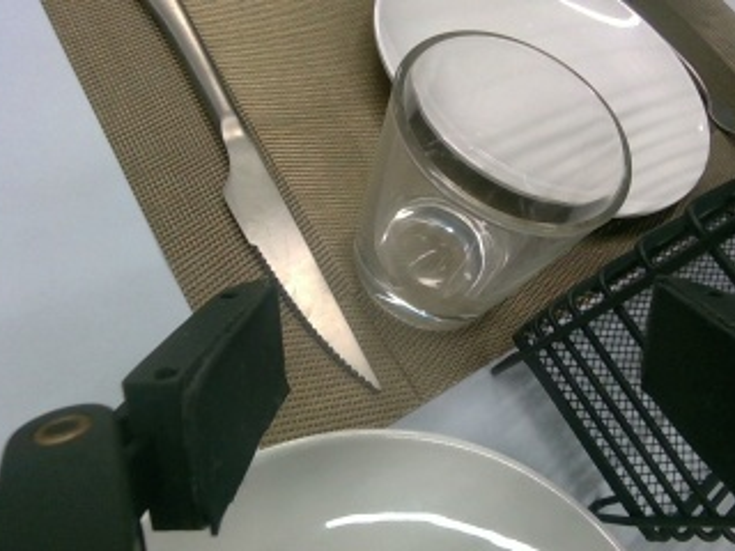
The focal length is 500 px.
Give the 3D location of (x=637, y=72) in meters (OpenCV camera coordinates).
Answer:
(0.172, -0.130, 0.300)

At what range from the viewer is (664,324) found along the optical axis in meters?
0.087

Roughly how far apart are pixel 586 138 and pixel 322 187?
0.108 meters

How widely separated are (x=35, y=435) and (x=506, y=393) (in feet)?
0.524

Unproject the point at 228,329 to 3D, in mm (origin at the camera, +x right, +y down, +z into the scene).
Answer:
(-21, 8, 79)

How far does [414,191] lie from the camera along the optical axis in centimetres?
13.6

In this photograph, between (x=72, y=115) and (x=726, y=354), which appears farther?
(x=72, y=115)

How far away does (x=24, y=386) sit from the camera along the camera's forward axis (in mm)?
160

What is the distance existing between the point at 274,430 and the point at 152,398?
10.8 cm

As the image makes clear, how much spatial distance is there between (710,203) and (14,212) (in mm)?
213

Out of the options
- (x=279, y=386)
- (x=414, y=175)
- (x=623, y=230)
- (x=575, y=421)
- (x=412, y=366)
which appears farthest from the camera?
(x=623, y=230)

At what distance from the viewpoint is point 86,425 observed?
0.216 ft

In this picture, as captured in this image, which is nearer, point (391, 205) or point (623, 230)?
point (391, 205)

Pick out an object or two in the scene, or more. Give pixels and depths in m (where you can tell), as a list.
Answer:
- knife (274, 230): 0.197 m
- placemat (308, 148): 0.223 m
- glass (485, 173)

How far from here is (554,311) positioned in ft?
0.498

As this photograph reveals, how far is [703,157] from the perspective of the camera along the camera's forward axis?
258mm

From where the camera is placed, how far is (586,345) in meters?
0.156

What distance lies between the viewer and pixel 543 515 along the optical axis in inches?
6.03
